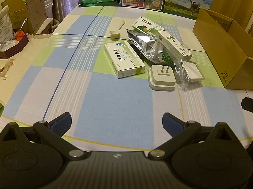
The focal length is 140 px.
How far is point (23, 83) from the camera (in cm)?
30.7
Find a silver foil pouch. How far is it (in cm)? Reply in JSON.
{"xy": [146, 44], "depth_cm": 39.0}
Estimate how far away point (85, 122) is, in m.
0.26
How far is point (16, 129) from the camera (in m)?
0.07
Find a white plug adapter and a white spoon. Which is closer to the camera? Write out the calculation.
White plug adapter: at (162, 77), depth ≈ 31.2 cm
White spoon: at (115, 33), depth ≈ 44.6 cm
Compare the depths: 31.2 < 44.6
Closer to the camera: white plug adapter
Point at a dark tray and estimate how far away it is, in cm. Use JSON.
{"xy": [14, 50], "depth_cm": 78.3}
